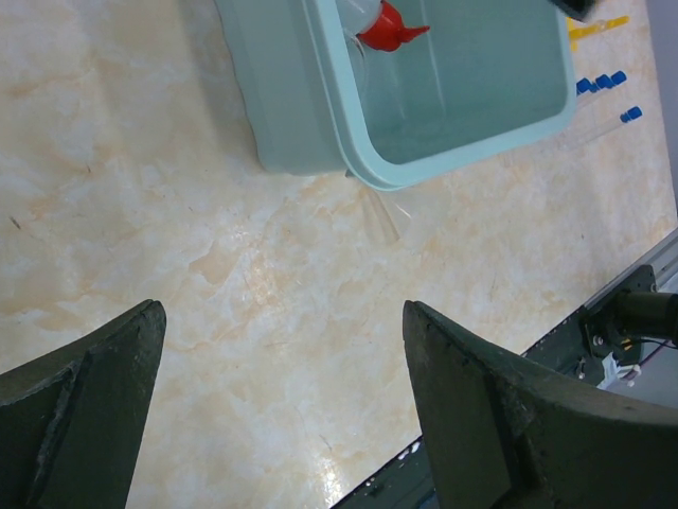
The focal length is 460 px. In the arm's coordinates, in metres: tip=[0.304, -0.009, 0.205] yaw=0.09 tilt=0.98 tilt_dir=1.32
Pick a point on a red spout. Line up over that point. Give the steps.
Red spout: at (388, 34)
Spot straight below the gripper: (160, 288)
Error right in the image ≈ 0.178 m
Error up in the image ≈ 0.209 m
Image right, in the arm's axes = (cos(yaw), sin(yaw)) = (cos(0.09), sin(0.09)) = (0.996, 0.090)
Image up, in the arm's axes = (-sin(yaw), cos(yaw)) = (-0.090, 0.996)
Move = error right × image right + error up × image up = 0.178 × (0.996, 0.090) + 0.209 × (-0.090, 0.996) = (0.158, 0.224) m
New position = tip + move = (0.304, -0.009) + (0.158, 0.224) = (0.462, 0.215) m
Distance to move = √(0.158² + 0.224²) = 0.274 m
Lined up before the move (within 0.02 m)? 0.274 ≥ 0.02, so no
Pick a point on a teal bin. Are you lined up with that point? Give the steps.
Teal bin: at (397, 116)
Spot straight below the gripper: (160, 288)
Error right in the image ≈ 0.219 m
Error up in the image ≈ 0.156 m
Image right, in the arm's axes = (cos(yaw), sin(yaw)) = (cos(0.09), sin(0.09)) = (0.996, 0.090)
Image up, in the arm's axes = (-sin(yaw), cos(yaw)) = (-0.090, 0.996)
Move = error right × image right + error up × image up = 0.219 × (0.996, 0.090) + 0.156 × (-0.090, 0.996) = (0.204, 0.175) m
New position = tip + move = (0.304, -0.009) + (0.204, 0.175) = (0.508, 0.166) m
Distance to move = √(0.204² + 0.175²) = 0.269 m
Lined up (within 0.02 m)? 0.269 ≥ 0.02, so no
